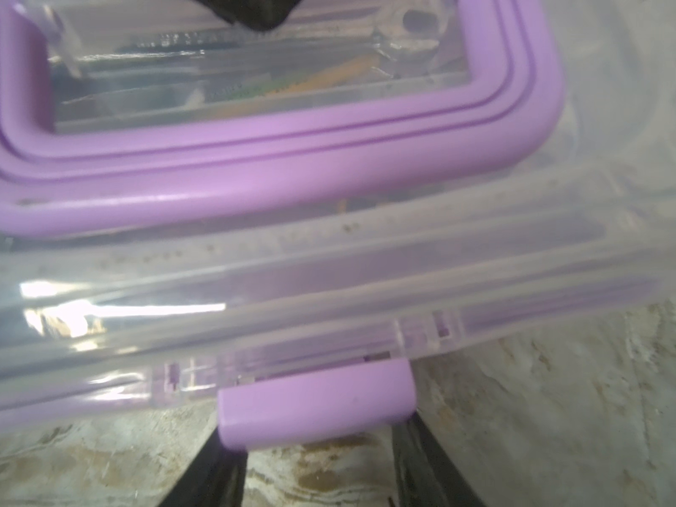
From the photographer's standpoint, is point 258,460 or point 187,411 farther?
point 187,411

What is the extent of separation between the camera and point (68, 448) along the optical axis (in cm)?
13.6

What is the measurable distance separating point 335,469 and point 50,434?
147 millimetres

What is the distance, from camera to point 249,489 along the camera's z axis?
0.060 m

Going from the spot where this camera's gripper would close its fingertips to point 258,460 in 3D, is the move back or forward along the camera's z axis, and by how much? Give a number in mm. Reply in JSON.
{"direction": "back", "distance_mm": 28}

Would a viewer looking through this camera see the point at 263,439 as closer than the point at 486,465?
Yes

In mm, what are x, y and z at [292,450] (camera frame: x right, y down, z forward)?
(-24, 93, 143)

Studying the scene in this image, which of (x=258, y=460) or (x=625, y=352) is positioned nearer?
(x=258, y=460)

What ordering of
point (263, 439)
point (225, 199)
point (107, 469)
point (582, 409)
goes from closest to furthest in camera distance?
point (225, 199) < point (263, 439) < point (107, 469) < point (582, 409)

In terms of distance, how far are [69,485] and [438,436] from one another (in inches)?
7.35

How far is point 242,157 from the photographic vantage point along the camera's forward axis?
0.164 ft

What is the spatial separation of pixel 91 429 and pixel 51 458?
0.069 ft

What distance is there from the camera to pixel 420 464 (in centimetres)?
6.7

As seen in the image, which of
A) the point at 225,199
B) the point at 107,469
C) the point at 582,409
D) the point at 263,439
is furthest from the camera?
the point at 582,409

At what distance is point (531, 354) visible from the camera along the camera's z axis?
16.9cm

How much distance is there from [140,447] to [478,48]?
0.200 m

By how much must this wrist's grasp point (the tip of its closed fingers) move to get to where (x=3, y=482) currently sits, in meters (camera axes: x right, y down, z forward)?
(-0.159, 0.055, 0.034)

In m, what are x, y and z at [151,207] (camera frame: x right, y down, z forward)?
(-0.033, -0.008, 0.048)

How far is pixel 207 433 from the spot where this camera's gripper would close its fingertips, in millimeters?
87

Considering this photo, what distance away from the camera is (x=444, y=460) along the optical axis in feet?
0.213

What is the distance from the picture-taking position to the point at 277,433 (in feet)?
0.209

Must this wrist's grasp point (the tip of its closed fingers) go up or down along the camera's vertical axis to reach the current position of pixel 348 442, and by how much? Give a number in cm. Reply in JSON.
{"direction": "down", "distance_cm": 4.0}

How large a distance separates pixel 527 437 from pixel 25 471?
10.08 inches

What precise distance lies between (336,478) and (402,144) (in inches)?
6.02

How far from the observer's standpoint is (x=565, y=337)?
17.4 cm

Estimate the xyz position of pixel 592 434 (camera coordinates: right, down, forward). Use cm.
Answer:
(13.4, 8.9, 16.0)

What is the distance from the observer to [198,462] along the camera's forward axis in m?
0.062
